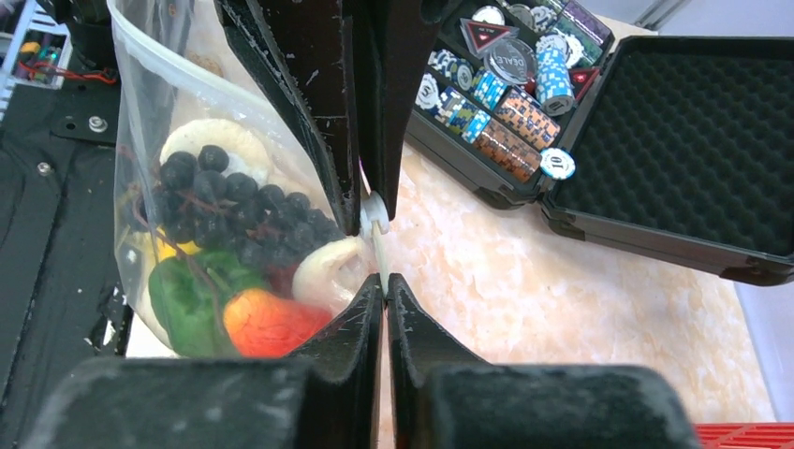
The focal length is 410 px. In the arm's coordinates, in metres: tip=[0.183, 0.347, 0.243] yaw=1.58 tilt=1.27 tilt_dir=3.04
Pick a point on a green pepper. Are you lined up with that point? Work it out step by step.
Green pepper: pixel (191, 315)
Going straight down, the gripper lands at: (303, 344)
Offset right in the image ≈ -0.078 m
Offset up in the image ≈ 0.003 m
Image right, in the arm's axes = (cos(yaw), sin(yaw)) = (cos(1.58), sin(1.58)) = (-0.009, 1.000)
Image up, in the arm's axes = (-sin(yaw), cos(yaw)) = (-1.000, -0.009)
Move = offset right * image right + offset up * image up = -0.078 * (-0.009, 1.000) + 0.003 * (-1.000, -0.009) = (-0.002, -0.078) m
Target = tip + move = (0.183, 0.347) + (-0.002, -0.078) = (0.181, 0.269) m
Length of the move = sqrt((-0.002)^2 + (-0.078)^2) = 0.078 m
Lined up (within 0.02 m)? 0.078 >= 0.02, so no
